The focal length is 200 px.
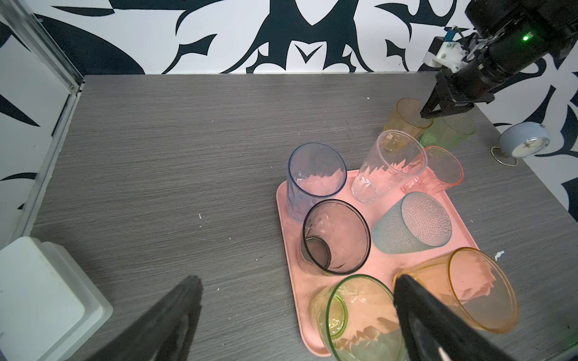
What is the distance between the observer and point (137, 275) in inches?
12.13

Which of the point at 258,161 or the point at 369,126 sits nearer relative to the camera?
the point at 258,161

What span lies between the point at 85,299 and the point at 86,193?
0.600 ft

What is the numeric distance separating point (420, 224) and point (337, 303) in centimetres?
16.8

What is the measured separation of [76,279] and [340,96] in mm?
627

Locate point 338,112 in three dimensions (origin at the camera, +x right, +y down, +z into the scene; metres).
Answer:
(0.115, -0.154, 0.551)

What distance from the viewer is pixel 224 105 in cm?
50.1

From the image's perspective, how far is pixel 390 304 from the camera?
0.219 meters

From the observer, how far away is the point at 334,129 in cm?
51.8

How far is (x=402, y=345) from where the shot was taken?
0.195 metres

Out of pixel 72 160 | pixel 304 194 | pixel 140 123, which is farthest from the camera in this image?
pixel 140 123

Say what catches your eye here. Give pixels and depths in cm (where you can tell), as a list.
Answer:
- pale blue clock [523, 142]: 49.8 cm
- smoky glass [336, 237]
- white box [47, 296]

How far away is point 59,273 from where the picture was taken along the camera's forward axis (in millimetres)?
253

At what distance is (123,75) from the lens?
1.631ft

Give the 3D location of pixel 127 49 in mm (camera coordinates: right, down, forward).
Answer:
(-409, -280, 488)

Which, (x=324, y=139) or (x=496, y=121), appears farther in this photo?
(x=496, y=121)

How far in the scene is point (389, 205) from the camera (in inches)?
16.99

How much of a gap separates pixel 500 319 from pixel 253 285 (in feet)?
1.034
